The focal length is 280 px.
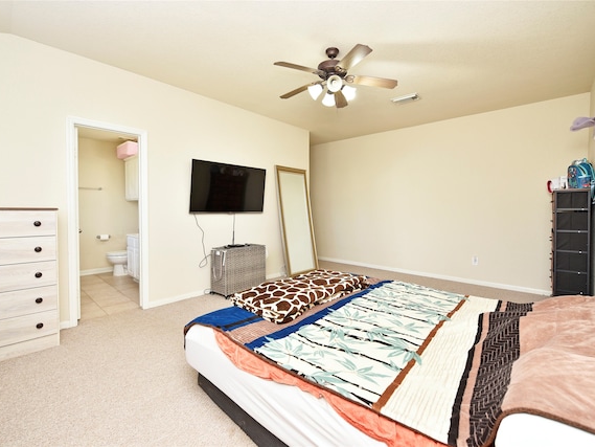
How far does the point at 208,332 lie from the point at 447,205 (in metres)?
4.41

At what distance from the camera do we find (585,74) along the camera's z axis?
307 centimetres

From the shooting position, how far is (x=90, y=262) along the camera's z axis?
17.4 ft

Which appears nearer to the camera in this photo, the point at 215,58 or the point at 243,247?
the point at 215,58

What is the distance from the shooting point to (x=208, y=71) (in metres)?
3.16

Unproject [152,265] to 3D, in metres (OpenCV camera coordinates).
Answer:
(-1.78, 0.52, 3.46)

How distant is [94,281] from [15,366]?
284cm

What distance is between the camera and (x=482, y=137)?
4319mm

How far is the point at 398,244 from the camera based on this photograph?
210 inches

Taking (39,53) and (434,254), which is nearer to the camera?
(39,53)

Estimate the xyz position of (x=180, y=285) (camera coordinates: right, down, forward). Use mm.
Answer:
(-1549, 820, 3728)

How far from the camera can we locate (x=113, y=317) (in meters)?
3.14

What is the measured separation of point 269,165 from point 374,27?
9.19 feet

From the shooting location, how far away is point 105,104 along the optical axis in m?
3.07

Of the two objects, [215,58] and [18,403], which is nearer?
[18,403]

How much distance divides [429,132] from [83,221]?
6.51 m

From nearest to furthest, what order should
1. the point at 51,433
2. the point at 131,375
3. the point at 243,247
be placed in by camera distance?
the point at 51,433
the point at 131,375
the point at 243,247

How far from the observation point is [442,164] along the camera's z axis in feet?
15.5

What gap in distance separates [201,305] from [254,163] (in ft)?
7.59

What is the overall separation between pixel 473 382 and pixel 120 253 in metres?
5.52

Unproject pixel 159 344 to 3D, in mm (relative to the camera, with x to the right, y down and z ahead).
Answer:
(-1239, 1093, 2532)

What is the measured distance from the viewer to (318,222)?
670 centimetres

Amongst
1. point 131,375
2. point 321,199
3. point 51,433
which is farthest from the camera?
point 321,199
